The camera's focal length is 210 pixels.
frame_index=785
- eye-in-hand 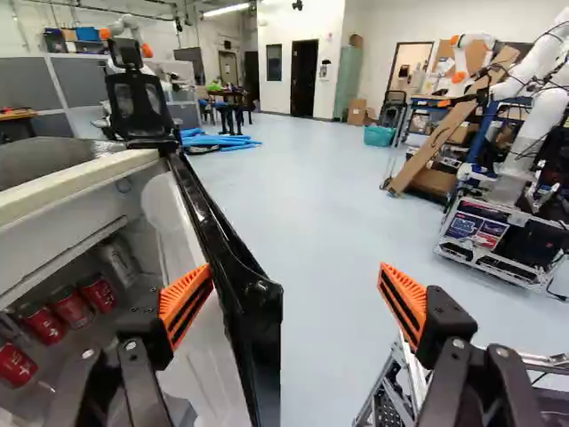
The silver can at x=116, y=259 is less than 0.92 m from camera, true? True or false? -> true
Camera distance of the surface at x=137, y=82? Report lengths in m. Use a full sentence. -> The camera depth at the surface at x=137, y=82 is 1.5 m.
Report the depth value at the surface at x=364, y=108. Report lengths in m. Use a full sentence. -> The estimated depth of the surface at x=364, y=108 from the camera is 5.7 m.
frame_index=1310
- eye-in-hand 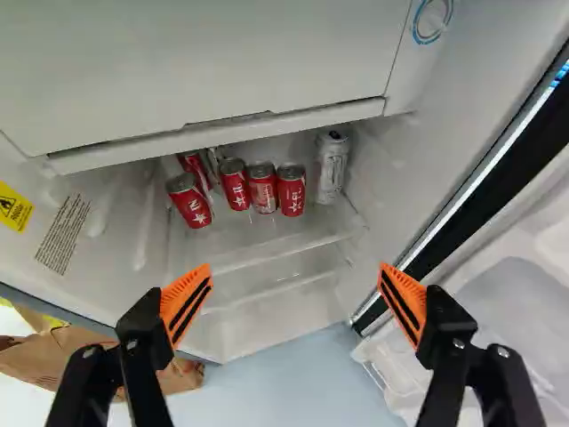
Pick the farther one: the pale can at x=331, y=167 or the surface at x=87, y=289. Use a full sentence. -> Of the pale can at x=331, y=167 and the surface at x=87, y=289, the more distant from the viewpoint is the pale can at x=331, y=167.
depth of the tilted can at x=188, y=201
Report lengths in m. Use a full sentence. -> Along the camera's viewing axis, the tilted can at x=188, y=201 is 0.4 m out.
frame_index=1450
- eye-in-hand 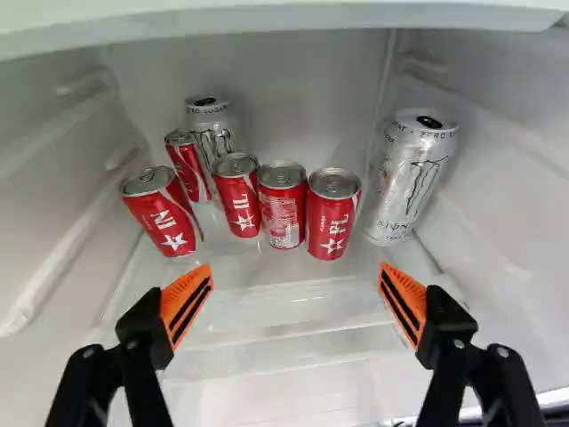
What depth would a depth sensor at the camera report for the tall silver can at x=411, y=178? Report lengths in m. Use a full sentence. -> The distance from the camera to the tall silver can at x=411, y=178 is 0.2 m.
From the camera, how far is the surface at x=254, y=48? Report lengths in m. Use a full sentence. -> Measured from the camera, the surface at x=254, y=48 is 0.3 m away.
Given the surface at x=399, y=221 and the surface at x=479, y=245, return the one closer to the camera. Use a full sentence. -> Comparing how far the surface at x=399, y=221 and the surface at x=479, y=245 are from the camera, the nearer is the surface at x=479, y=245.
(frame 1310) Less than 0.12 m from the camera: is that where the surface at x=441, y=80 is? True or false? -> false
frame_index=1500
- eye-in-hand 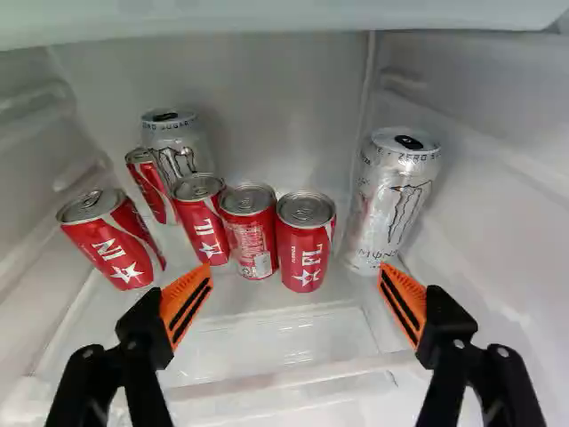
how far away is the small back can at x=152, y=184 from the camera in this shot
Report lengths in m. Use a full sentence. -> Along the camera's viewing axis, the small back can at x=152, y=184 is 0.3 m out.
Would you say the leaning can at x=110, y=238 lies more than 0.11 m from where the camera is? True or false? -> true
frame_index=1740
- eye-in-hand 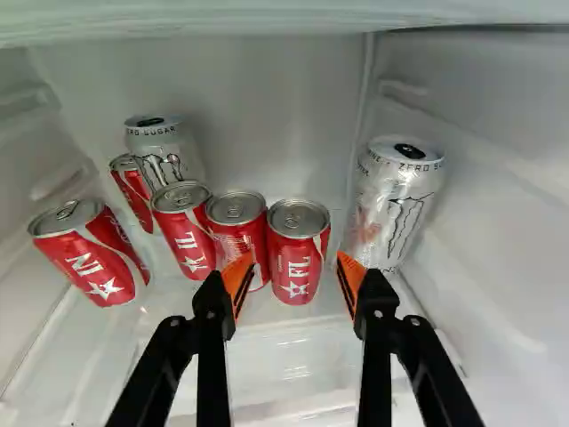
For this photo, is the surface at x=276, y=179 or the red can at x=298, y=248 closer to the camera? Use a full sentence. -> Between the surface at x=276, y=179 and the red can at x=298, y=248, the one that comes first in depth is the red can at x=298, y=248.
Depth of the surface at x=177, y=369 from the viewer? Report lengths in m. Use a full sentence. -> The surface at x=177, y=369 lies at roughly 0.1 m from the camera.
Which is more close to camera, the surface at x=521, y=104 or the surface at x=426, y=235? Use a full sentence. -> Of the surface at x=521, y=104 and the surface at x=426, y=235, nearest the camera position is the surface at x=521, y=104.
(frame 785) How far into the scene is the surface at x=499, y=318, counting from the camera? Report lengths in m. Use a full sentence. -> The distance from the camera to the surface at x=499, y=318 is 1.0 m.
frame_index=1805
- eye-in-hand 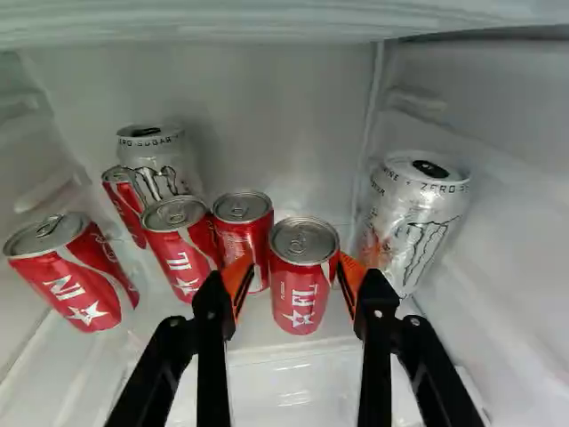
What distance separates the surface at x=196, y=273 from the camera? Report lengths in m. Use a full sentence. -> The camera depth at the surface at x=196, y=273 is 0.2 m.
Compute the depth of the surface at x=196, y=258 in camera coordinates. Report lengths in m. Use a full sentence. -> The surface at x=196, y=258 has a depth from the camera of 0.2 m.
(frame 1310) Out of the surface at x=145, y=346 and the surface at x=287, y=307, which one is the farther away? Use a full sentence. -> For the surface at x=145, y=346 versus the surface at x=287, y=307, the deeper object is the surface at x=287, y=307.
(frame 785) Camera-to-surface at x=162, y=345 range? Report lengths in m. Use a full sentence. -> The distance from the camera to the surface at x=162, y=345 is 0.1 m.
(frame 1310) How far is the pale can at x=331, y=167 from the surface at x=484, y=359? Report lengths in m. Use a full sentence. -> A straight line from the pale can at x=331, y=167 to the surface at x=484, y=359 would be 0.3 m long.
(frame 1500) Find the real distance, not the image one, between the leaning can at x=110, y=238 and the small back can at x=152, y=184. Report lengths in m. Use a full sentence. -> The direct distance between the leaning can at x=110, y=238 and the small back can at x=152, y=184 works out to 0.1 m.
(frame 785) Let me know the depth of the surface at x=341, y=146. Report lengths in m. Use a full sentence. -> Along the camera's viewing axis, the surface at x=341, y=146 is 3.9 m out.
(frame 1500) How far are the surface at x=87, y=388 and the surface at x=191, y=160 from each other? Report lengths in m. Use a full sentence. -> Between the surface at x=87, y=388 and the surface at x=191, y=160, the distance is 0.2 m.
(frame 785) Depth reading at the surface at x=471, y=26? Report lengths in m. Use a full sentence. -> Seen from the camera, the surface at x=471, y=26 lies at a depth of 4.3 m.
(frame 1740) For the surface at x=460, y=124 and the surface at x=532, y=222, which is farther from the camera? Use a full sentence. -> Looking at the surface at x=460, y=124 and the surface at x=532, y=222, the one further back is the surface at x=460, y=124.
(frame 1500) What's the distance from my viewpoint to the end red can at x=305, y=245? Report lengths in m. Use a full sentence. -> The end red can at x=305, y=245 has a depth from the camera of 0.2 m.
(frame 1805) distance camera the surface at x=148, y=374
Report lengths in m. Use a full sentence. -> Relative to the camera, the surface at x=148, y=374 sits at a depth of 0.1 m.
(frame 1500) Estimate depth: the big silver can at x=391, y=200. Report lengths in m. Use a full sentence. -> From the look of it, the big silver can at x=391, y=200 is 0.2 m from the camera.
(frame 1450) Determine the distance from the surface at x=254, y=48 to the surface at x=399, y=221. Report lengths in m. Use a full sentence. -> The distance separating the surface at x=254, y=48 and the surface at x=399, y=221 is roughly 0.3 m.
